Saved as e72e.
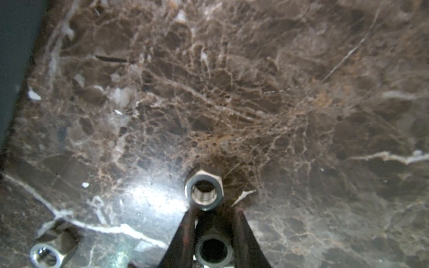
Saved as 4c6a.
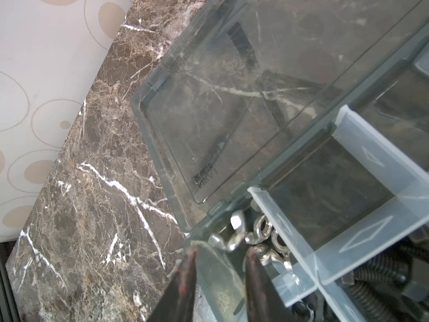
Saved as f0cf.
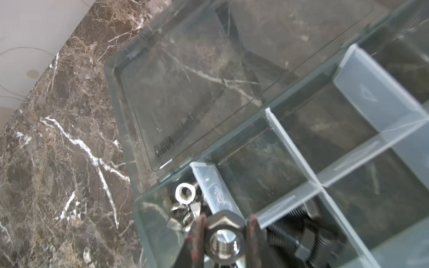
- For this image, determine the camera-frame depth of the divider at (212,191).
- about 15.3 centimetres
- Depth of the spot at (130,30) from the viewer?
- about 28.6 centimetres
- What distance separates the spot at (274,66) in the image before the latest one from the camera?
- about 18.6 centimetres
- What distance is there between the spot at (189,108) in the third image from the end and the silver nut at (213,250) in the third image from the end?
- about 7.9 centimetres
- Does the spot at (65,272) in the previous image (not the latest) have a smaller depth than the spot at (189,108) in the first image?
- nope
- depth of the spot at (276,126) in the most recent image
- about 13.5 centimetres
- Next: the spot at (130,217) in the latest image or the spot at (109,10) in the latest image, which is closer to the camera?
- the spot at (130,217) in the latest image
